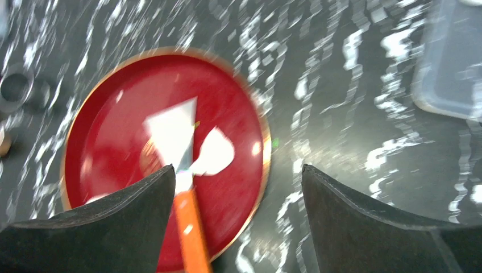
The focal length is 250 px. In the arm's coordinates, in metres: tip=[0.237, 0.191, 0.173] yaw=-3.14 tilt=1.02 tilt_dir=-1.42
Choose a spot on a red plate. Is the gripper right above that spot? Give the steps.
Red plate: pixel (165, 77)
Where the gripper would land: (262, 169)
Offset right in the picture ≈ -0.135 m
Offset up in the picture ≈ 0.129 m
Picture right, in the arm's axes = (cos(yaw), sin(yaw)) = (cos(-3.14), sin(-3.14)) = (-1.000, -0.002)
Picture up, in the arm's axes = (-sin(yaw), cos(yaw)) = (0.002, -1.000)
Move = offset right * picture right + offset up * picture up = -0.135 * (-1.000, -0.002) + 0.129 * (0.002, -1.000) = (0.135, -0.129) m
New position = tip + move = (0.237, 0.191) + (0.135, -0.129) = (0.372, 0.062) m
Length of the move = sqrt(0.135^2 + (-0.129)^2) = 0.187 m
Lined up (within 0.02 m)? 0.187 >= 0.02, so no
